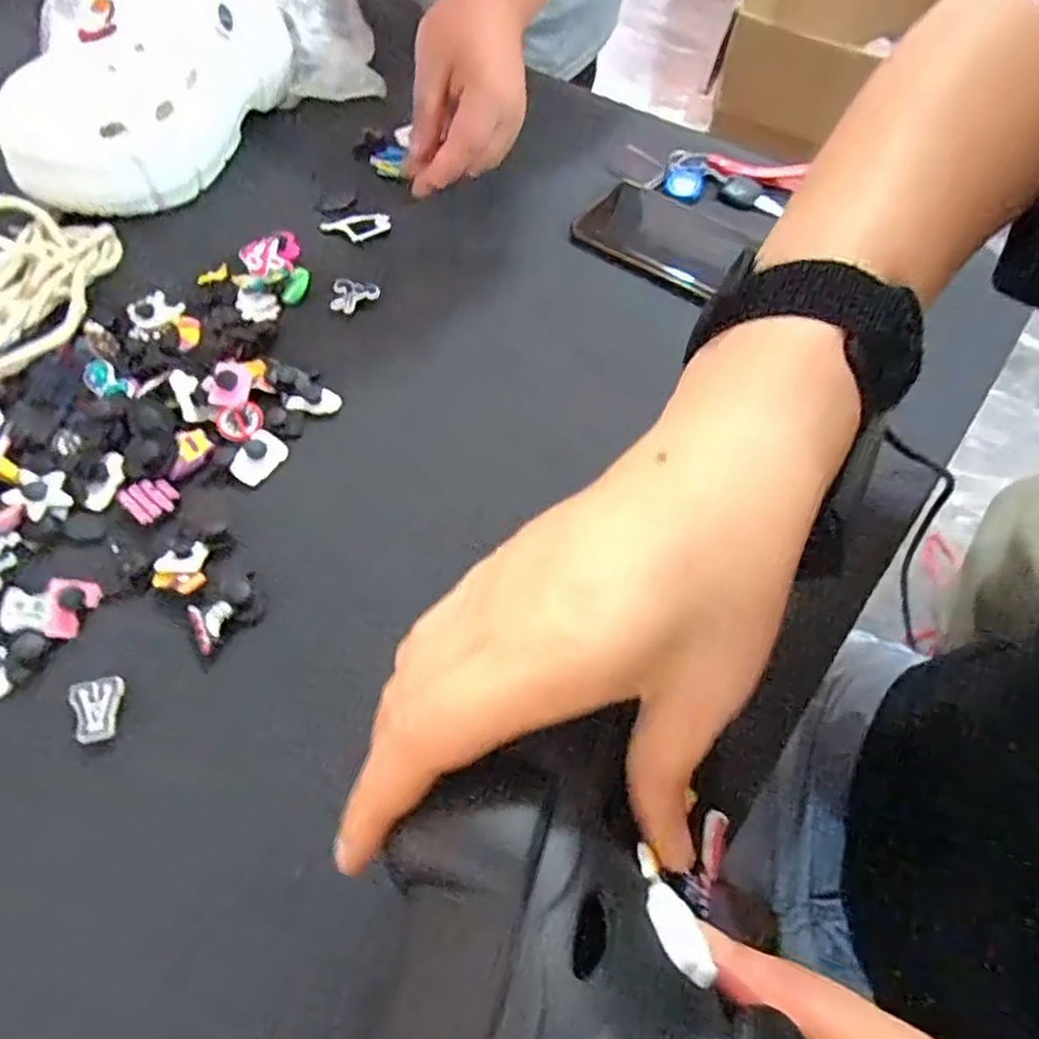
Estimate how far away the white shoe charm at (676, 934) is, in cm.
17.7
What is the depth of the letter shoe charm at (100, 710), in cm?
30.3
